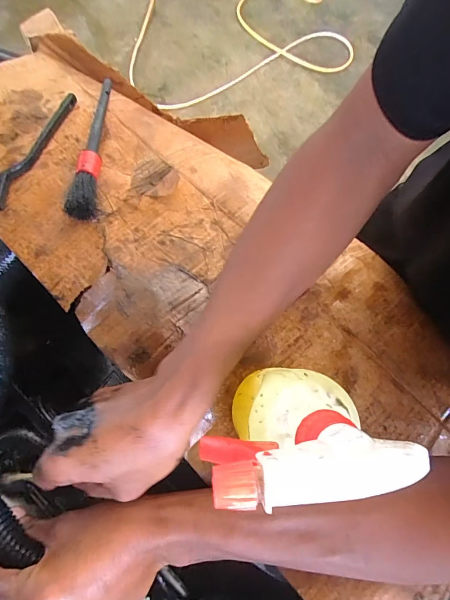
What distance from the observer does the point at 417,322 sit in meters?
0.36

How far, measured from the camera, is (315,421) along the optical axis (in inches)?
6.90

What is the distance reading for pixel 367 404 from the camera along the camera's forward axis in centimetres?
32.0

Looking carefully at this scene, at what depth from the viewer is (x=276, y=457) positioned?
0.418 feet

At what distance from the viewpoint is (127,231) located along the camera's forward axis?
384 millimetres

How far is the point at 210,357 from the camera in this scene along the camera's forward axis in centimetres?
26.3

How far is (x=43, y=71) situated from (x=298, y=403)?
20.64 inches

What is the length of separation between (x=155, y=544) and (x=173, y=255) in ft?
0.85

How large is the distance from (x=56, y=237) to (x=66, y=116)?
0.16 m

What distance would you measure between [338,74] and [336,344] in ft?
6.31

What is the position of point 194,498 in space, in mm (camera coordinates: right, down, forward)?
(-25, 165, 276)

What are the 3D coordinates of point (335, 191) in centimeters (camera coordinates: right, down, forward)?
(9.1, -8.7, 29.3)

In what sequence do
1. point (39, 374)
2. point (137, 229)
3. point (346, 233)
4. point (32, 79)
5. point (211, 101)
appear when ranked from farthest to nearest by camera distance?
point (211, 101)
point (39, 374)
point (32, 79)
point (137, 229)
point (346, 233)

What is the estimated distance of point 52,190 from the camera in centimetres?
40.0

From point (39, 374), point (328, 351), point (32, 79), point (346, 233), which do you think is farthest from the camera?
point (39, 374)

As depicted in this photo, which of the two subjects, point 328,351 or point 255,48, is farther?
point 255,48

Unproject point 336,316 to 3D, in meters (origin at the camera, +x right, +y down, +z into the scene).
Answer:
(0.115, 0.019, 0.356)

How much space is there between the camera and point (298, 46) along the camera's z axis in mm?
1915

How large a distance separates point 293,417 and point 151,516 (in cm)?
15.9

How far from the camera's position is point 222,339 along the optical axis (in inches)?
10.51

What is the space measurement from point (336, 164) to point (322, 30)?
2.12 m

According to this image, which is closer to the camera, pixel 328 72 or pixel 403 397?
pixel 403 397

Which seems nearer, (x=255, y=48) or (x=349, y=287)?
(x=349, y=287)
